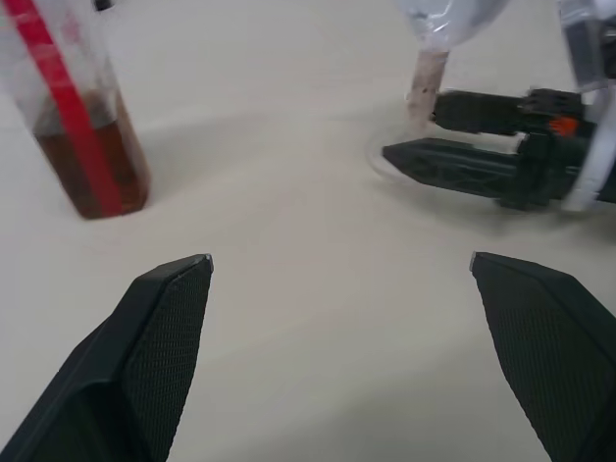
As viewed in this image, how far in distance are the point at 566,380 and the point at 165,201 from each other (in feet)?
0.760

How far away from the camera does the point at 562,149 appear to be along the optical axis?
0.190m

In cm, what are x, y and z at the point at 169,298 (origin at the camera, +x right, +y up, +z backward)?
(-2.6, -1.3, -7.3)

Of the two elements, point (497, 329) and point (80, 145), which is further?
point (80, 145)

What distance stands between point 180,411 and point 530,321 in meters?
0.073

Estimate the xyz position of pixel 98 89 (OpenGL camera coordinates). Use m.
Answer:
(-0.106, 0.072, -0.195)

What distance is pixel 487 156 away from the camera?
0.670ft

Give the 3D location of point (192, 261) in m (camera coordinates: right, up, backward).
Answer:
(-0.028, -0.007, -0.093)

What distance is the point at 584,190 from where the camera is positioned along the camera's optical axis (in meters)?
0.193

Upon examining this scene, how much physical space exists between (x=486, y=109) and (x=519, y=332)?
198 millimetres

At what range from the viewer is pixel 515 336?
0.269ft

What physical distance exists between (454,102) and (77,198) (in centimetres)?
23.8

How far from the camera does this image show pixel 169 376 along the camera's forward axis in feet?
0.235

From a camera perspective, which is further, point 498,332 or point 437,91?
point 437,91

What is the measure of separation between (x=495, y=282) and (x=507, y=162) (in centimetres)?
13.5

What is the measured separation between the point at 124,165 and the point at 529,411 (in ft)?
0.728

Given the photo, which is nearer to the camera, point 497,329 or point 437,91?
point 497,329

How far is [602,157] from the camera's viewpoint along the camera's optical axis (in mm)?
183

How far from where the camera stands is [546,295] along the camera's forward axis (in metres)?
0.072

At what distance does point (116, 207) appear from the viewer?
0.233m

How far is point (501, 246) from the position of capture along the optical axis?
0.221 meters
